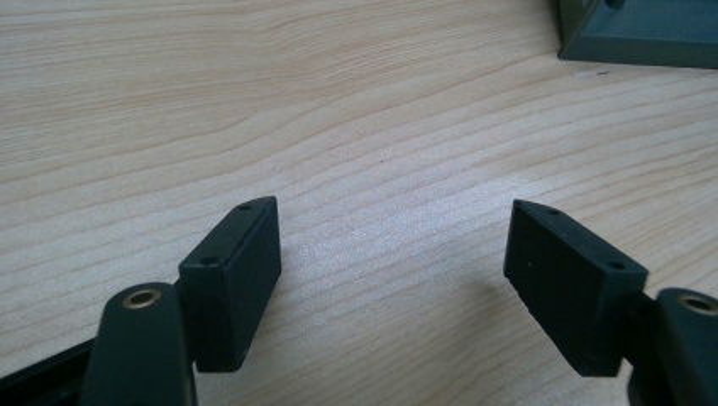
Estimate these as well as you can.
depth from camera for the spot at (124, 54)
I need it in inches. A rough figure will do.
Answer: Its depth is about 6 inches.
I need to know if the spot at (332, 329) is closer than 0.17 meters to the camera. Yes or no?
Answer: yes
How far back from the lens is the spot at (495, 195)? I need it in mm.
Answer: Somewhere near 131 millimeters.
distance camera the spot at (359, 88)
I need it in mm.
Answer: Around 152 millimeters.
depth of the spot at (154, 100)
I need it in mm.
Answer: Approximately 140 millimeters.
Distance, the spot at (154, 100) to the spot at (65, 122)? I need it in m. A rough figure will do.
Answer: ~0.03 meters
